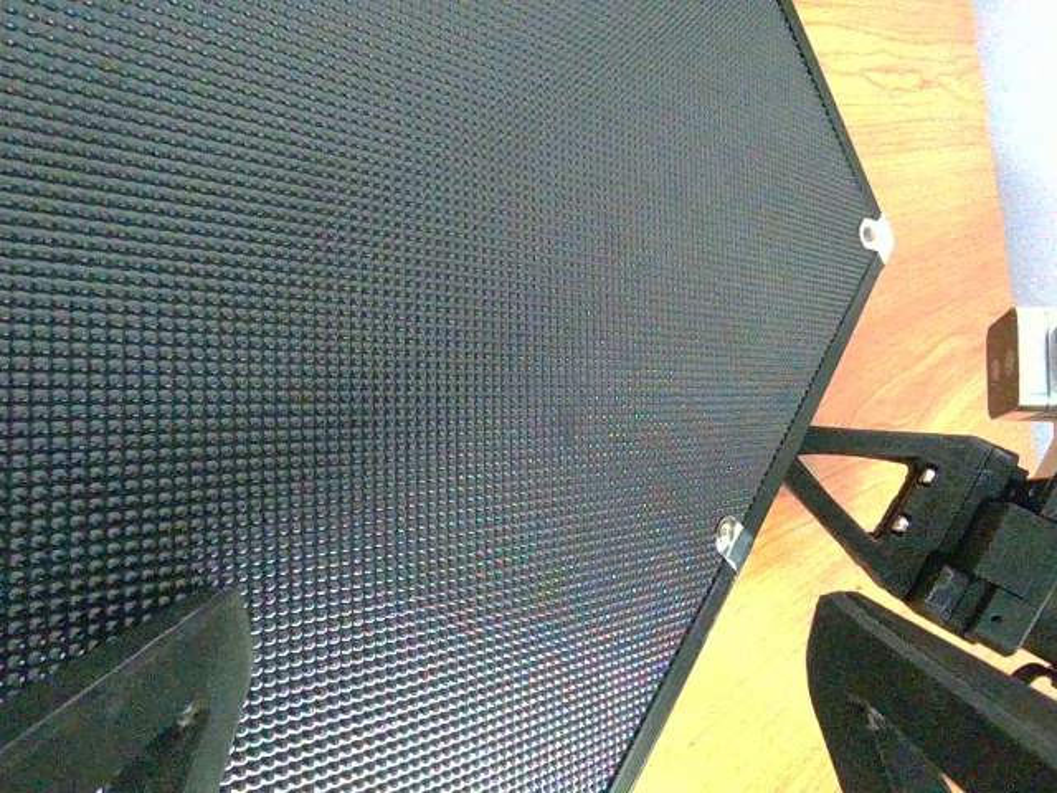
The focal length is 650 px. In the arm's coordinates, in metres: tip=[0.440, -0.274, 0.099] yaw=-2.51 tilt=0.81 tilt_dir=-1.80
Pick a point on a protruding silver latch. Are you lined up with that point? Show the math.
Protruding silver latch: pixel (732, 537)
Spot straight below the gripper: (403, 585)
Offset right in the image ~ 0.109 m
Offset up in the image ~ -0.002 m
Image right, in the arm's axes = (cos(yaw), sin(yaw)) = (cos(-2.51), sin(-2.51)) = (-0.807, -0.590)
Image up, in the arm's axes = (-sin(yaw), cos(yaw)) = (0.590, -0.807)
Move = offset right * image right + offset up * image up = 0.109 * (-0.807, -0.590) + (-0.002) * (0.590, -0.807) = (-0.089, -0.063) m
Goal = tip + move = (0.440, -0.274) + (-0.089, -0.063) = (0.351, -0.337) m
Distance to move = sqrt((-0.089)**2 + (-0.063)**2) = 0.109 m
Lined up (within 0.02 m)? 0.109 >= 0.02, so no
